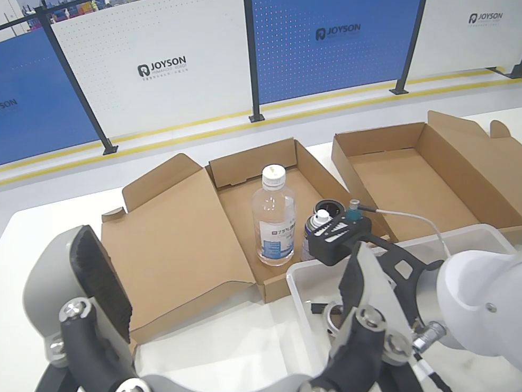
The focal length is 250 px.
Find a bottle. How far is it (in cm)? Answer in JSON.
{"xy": [273, 205], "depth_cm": 35.2}
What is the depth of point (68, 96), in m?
2.102
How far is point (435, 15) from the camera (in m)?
1.974
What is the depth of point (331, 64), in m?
2.226
